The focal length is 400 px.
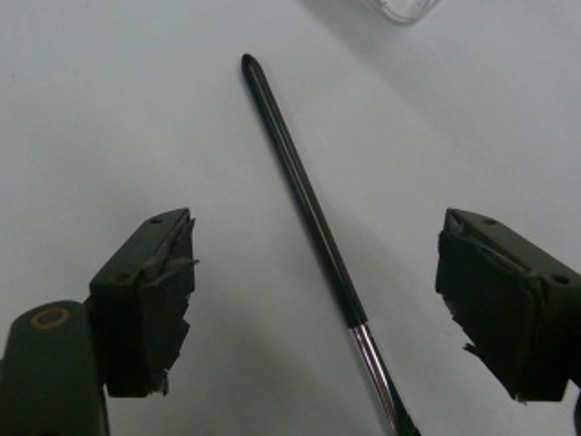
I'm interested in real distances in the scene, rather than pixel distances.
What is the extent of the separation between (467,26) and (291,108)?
7.2cm

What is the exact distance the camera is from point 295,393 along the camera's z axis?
13.7 centimetres

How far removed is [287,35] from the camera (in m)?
0.145

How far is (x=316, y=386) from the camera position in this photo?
13.7 centimetres

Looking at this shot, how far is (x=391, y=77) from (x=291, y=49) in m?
0.038

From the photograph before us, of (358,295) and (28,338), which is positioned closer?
(28,338)

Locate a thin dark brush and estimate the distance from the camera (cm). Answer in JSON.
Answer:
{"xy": [307, 213], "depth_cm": 13.9}

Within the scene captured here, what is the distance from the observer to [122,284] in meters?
0.065

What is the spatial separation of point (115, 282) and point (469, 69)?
0.141 metres

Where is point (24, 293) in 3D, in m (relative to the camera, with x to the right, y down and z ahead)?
(-0.095, 0.027, 0.137)

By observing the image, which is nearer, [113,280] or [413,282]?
[113,280]

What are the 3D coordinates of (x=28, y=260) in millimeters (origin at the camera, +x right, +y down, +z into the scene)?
(-94, 15, 138)

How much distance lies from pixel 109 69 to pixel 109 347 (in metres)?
0.114

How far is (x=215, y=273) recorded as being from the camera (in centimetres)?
13.9

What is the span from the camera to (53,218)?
139 millimetres

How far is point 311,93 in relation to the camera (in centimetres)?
14.4

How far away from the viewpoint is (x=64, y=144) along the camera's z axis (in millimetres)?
141
